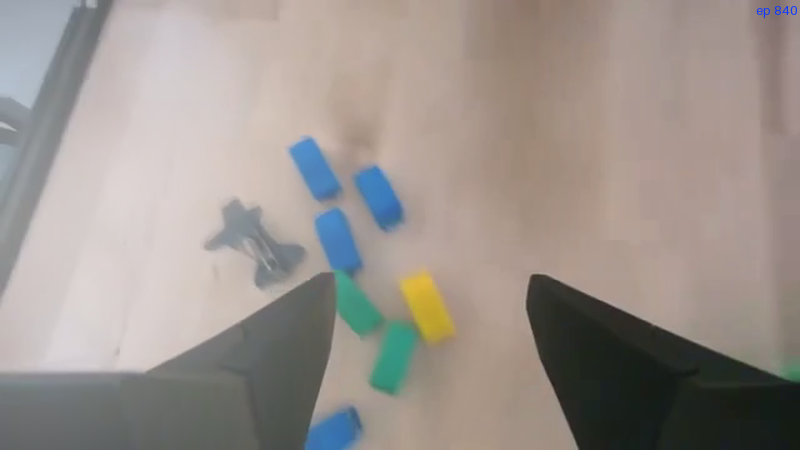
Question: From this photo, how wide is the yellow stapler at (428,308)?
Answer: 0.018 m.

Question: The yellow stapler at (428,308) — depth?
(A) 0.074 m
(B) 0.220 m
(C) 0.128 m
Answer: (B)

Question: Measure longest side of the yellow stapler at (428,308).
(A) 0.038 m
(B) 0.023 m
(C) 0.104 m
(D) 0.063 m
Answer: (A)

